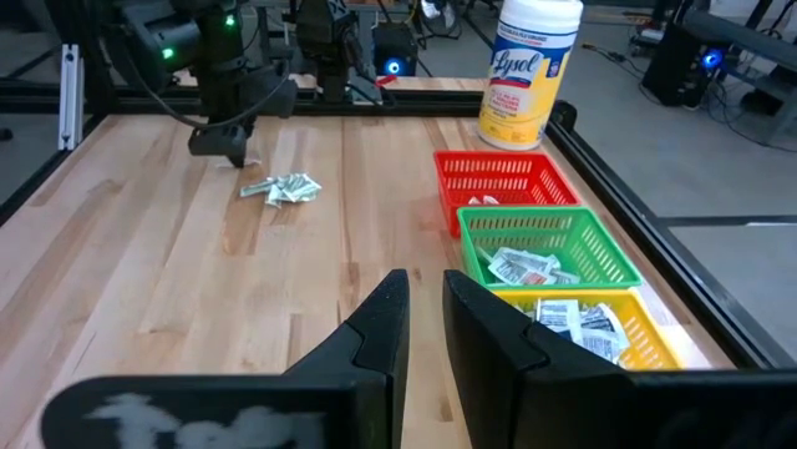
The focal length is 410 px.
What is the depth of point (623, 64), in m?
3.90
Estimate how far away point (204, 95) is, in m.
0.45
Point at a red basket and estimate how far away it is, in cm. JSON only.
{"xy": [516, 176], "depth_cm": 54.3}
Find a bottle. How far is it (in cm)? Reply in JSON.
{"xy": [538, 23], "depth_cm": 52.7}
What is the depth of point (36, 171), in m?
0.51
